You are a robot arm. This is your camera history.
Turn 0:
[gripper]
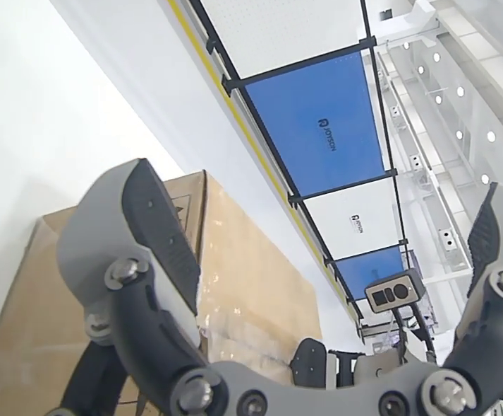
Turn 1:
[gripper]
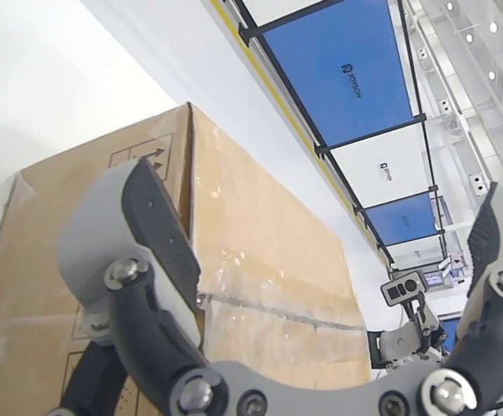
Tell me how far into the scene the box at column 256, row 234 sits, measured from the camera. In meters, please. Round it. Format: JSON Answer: {"value_m": 0.25}
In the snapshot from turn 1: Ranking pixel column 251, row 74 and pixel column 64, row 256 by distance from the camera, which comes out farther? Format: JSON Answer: {"value": "pixel column 251, row 74"}
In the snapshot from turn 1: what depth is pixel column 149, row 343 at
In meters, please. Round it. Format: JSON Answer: {"value_m": 0.07}
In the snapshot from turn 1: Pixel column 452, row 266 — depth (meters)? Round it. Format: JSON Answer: {"value_m": 6.61}
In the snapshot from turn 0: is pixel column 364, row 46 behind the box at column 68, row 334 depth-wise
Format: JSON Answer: {"value": true}
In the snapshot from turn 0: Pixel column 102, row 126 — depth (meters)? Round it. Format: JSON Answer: {"value_m": 0.43}
